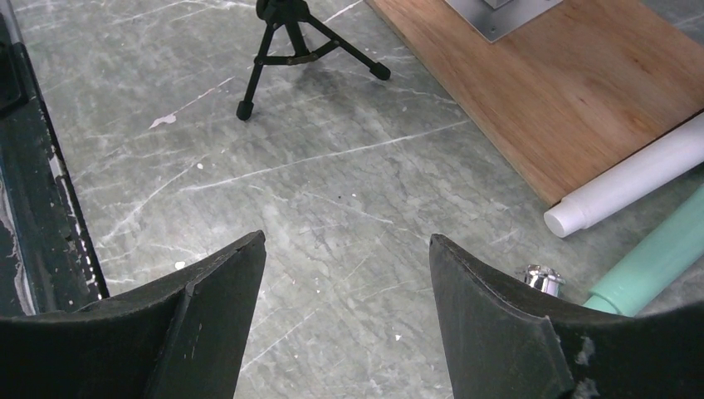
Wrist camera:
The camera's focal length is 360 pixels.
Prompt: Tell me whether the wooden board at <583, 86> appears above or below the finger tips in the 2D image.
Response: The wooden board at <583, 86> appears above the finger tips in the 2D image.

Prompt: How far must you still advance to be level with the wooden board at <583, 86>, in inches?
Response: 8.9 inches.

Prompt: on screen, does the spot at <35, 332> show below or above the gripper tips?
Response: The spot at <35, 332> appears below the gripper tips in the image.

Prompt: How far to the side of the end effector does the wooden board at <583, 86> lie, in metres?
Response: Should be 0.223 metres right.

